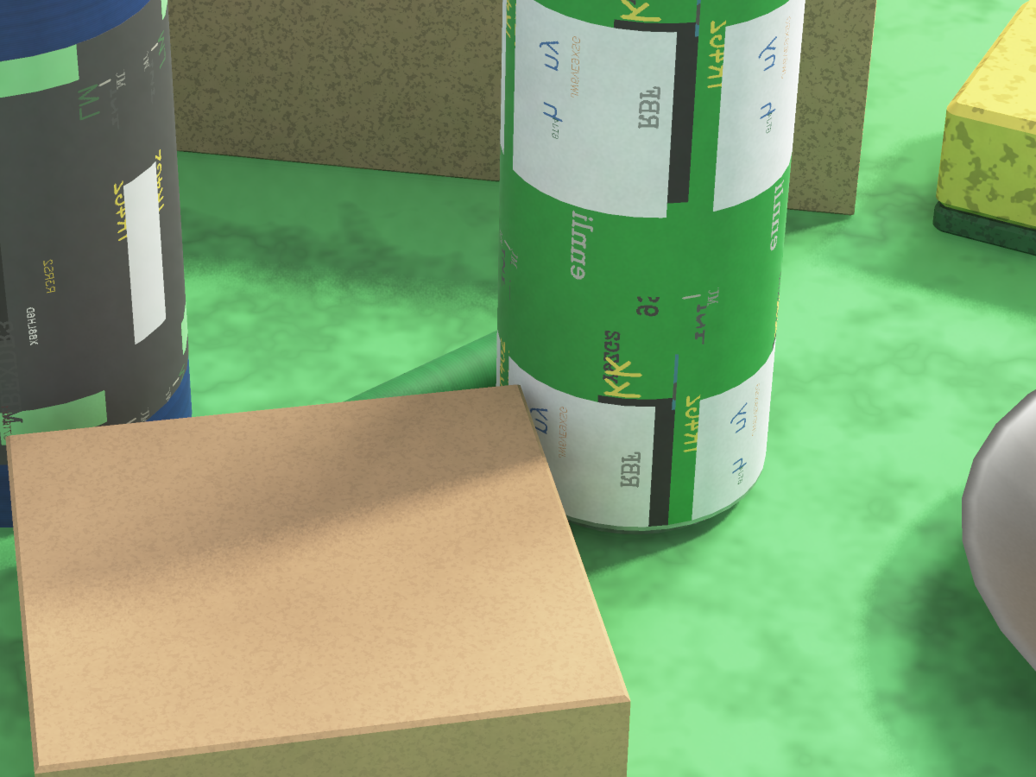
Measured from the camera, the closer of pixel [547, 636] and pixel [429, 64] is pixel [547, 636].
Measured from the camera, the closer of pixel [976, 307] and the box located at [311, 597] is the box located at [311, 597].
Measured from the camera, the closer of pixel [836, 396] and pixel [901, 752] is pixel [901, 752].
